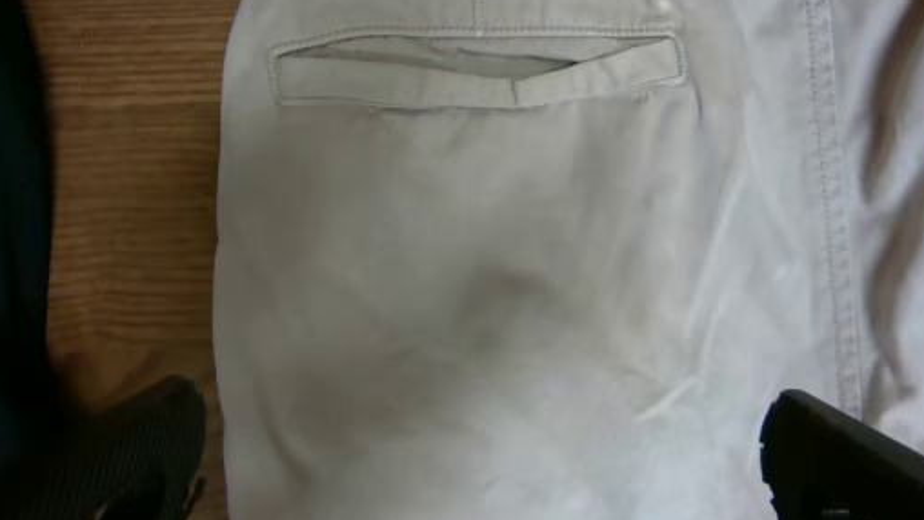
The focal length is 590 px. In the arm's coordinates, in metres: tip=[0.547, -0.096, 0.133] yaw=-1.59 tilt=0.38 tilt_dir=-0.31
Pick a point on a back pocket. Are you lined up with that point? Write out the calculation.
Back pocket: at (477, 64)
Where the gripper would land: (446, 257)
Gap right in the image ~ 0.012 m
Gap up in the image ~ 0.074 m
Image right, in the arm's axes = (cos(yaw), sin(yaw)) = (cos(-1.59), sin(-1.59)) = (-0.019, -1.000)
Image up, in the arm's axes = (-sin(yaw), cos(yaw)) = (1.000, -0.019)
Move = gap right * image right + gap up * image up = 0.012 * (-0.019, -1.000) + 0.074 * (1.000, -0.019) = (0.074, -0.013) m
New position = tip + move = (0.547, -0.096) + (0.074, -0.013) = (0.621, -0.109) m
Length of the move = sqrt(0.074**2 + (-0.013)**2) = 0.075 m
Lined up (within 0.02 m)? 0.075 >= 0.02, so no
